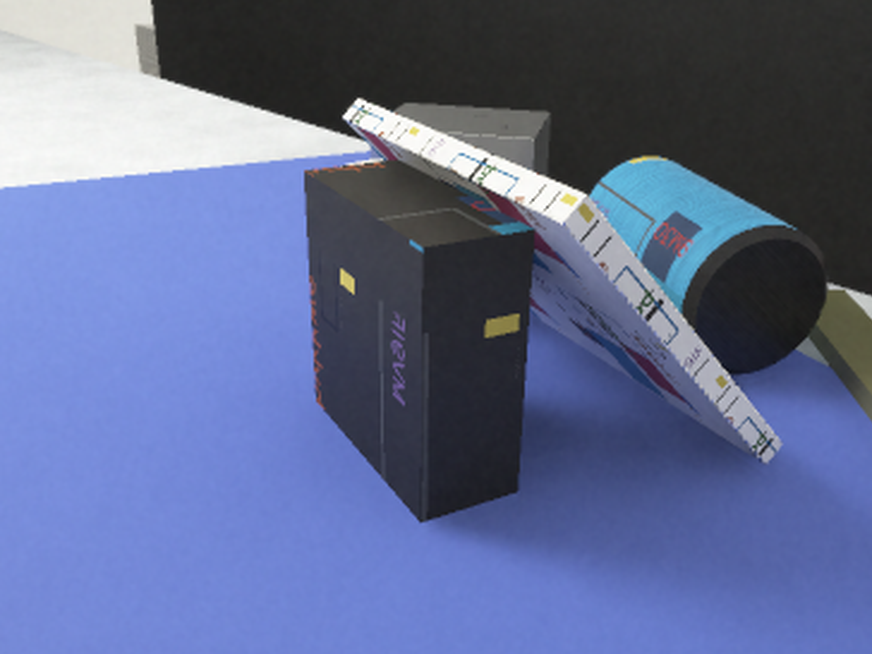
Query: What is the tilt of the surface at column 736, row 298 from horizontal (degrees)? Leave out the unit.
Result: 90
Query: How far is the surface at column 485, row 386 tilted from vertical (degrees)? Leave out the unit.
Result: 0
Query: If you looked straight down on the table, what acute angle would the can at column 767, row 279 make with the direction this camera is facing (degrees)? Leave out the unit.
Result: 13
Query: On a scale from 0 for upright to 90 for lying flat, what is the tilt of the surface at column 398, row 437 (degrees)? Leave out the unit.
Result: 0
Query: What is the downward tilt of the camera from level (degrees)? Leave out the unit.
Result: 24
